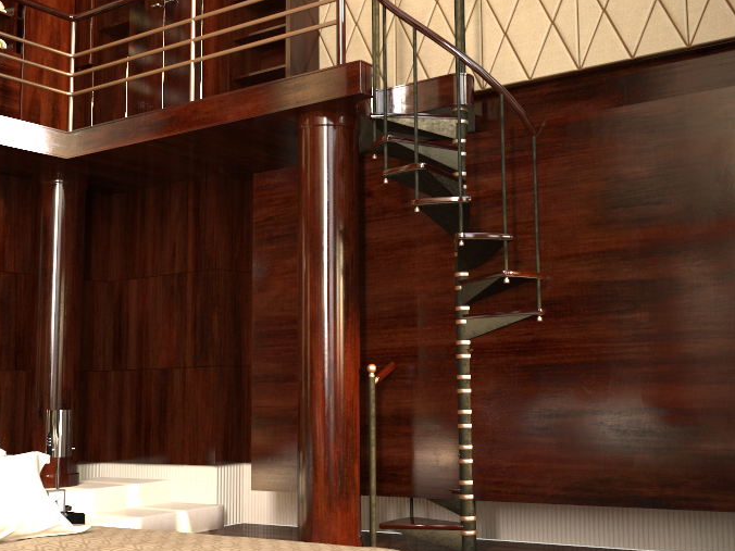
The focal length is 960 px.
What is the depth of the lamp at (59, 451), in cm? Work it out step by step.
Edge pixels: (61, 408), (63, 514)
Actual size ≈ 41.0 cm
Size in pixels = √((63 - 61)² + (514 - 408)²) = 106 px
Depth = focal length × actual size / size in pixels = 960 × 41.0 / 106 = 371.3 cm
